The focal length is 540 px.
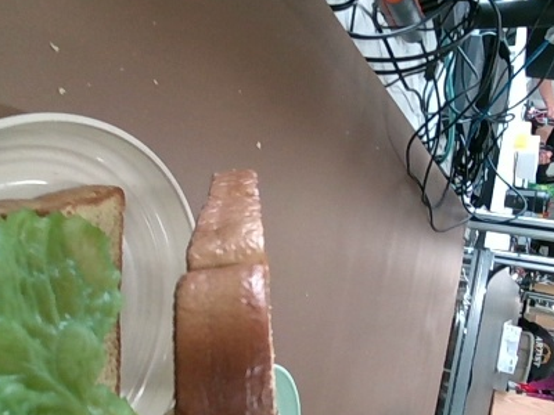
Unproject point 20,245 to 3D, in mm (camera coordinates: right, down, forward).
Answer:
(-90, 13, 186)

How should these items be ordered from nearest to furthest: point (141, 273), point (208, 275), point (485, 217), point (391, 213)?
1. point (208, 275)
2. point (141, 273)
3. point (391, 213)
4. point (485, 217)

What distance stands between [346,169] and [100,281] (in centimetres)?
39.0

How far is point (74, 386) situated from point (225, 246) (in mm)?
105

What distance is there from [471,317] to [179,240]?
67.35 inches

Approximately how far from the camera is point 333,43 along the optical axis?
503 mm

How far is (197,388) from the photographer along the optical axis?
0.327ft

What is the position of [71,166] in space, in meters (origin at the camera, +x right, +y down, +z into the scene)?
(-0.094, -0.018, 0.245)

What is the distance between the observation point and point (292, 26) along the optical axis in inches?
17.03

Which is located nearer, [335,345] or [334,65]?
[334,65]

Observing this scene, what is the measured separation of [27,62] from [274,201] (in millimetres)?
242

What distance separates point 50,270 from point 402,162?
62.1 cm

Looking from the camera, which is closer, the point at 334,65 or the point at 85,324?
the point at 85,324

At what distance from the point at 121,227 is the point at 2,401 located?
10.8 cm

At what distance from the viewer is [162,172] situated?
0.925 ft

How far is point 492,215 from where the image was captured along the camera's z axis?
133.4 centimetres

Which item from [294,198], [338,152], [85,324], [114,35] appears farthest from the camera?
[338,152]

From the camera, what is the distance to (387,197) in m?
0.708

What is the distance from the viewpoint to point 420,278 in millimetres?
945

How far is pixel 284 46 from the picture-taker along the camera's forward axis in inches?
16.76

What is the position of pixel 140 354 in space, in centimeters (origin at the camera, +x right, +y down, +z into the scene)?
(-7.8, 8.5, 30.3)

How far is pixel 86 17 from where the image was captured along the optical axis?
0.847 ft

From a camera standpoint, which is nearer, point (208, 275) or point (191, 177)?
point (208, 275)
